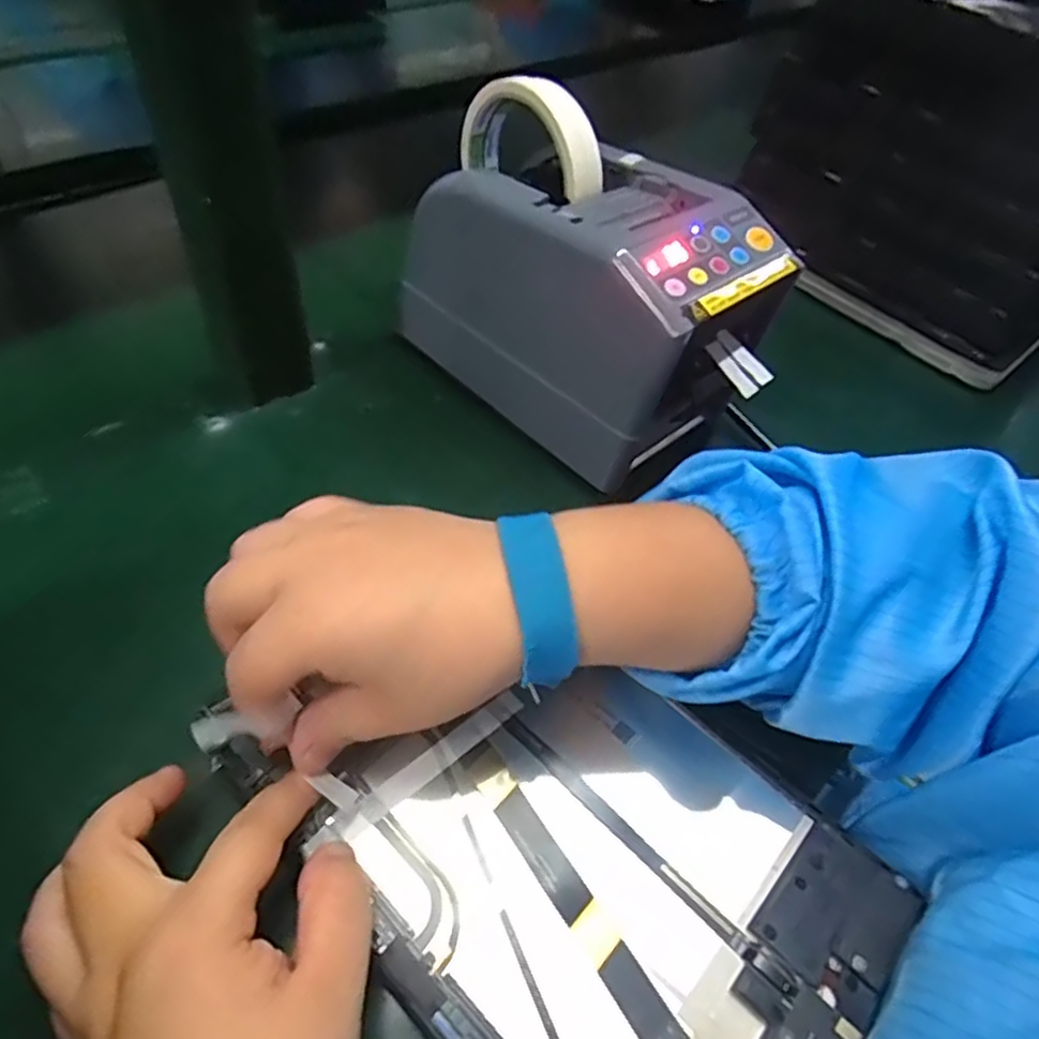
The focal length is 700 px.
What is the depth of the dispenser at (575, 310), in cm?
38.2
